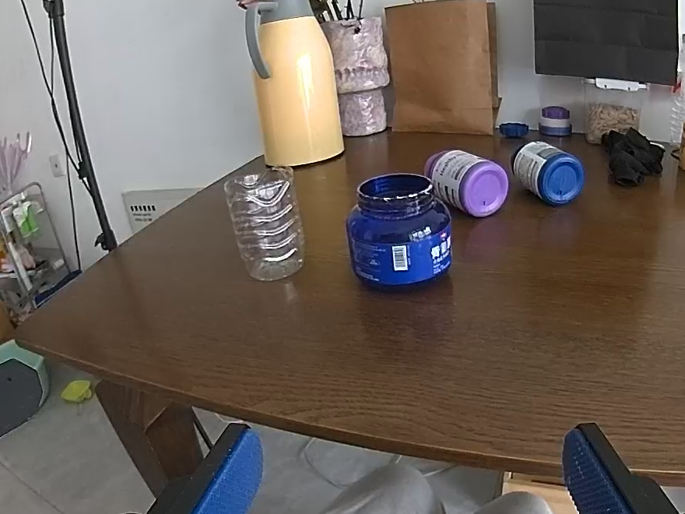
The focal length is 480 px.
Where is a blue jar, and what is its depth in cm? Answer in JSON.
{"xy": [396, 223], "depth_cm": 36.7}
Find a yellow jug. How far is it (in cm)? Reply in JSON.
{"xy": [296, 96], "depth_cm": 68.8}
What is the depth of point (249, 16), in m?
0.59
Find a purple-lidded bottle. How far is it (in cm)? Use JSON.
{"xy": [474, 184], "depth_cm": 48.9}
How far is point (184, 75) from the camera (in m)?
1.03
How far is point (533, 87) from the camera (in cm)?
84.6
